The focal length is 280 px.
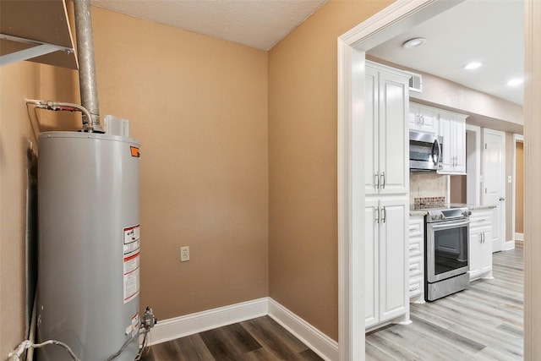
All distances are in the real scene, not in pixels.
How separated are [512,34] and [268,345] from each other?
3.27 m

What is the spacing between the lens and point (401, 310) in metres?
2.39

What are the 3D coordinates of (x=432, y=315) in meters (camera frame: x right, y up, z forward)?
(1.51, -1.26, 2.60)

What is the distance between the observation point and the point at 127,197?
1430mm

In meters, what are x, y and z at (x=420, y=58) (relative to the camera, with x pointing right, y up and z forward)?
(1.54, 1.25, 2.87)

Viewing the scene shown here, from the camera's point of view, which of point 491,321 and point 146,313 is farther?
point 491,321

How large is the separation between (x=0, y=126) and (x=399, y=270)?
8.72 ft

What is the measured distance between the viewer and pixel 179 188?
7.38 ft

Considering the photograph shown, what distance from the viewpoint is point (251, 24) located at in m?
2.19

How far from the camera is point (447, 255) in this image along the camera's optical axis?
118 inches

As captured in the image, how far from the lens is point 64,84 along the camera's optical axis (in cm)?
186

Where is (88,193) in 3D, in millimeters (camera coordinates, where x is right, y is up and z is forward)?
(-848, -59, 1297)

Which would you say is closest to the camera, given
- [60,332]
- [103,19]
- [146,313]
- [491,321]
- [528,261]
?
[528,261]

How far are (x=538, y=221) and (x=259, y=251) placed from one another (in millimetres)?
2028

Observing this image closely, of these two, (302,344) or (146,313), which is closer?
(146,313)

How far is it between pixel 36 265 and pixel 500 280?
4.79m

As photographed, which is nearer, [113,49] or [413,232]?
[113,49]

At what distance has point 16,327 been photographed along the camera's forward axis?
118cm

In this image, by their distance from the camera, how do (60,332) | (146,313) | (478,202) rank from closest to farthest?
(60,332), (146,313), (478,202)

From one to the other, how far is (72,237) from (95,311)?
37 centimetres

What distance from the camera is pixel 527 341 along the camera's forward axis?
98cm

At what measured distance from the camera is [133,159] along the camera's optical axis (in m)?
1.48

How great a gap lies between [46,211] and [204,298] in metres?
1.44
